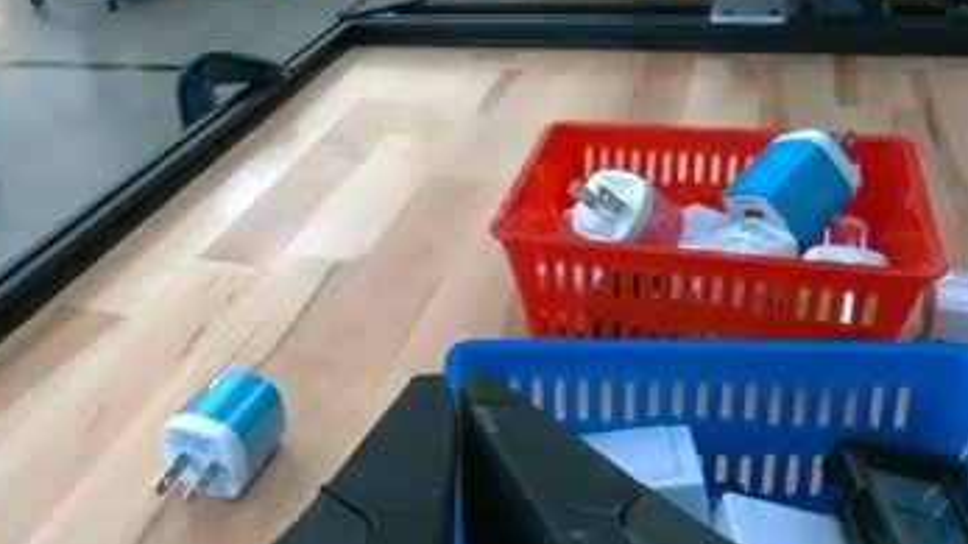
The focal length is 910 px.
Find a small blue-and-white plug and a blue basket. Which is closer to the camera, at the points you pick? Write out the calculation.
Small blue-and-white plug: at (227, 428), depth: about 30.4 cm
Blue basket: at (771, 397), depth: about 26.6 cm
Depths: 26.6 < 30.4
Answer: blue basket
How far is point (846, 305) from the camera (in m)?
0.307
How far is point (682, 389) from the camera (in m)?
0.271
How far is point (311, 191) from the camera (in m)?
0.517
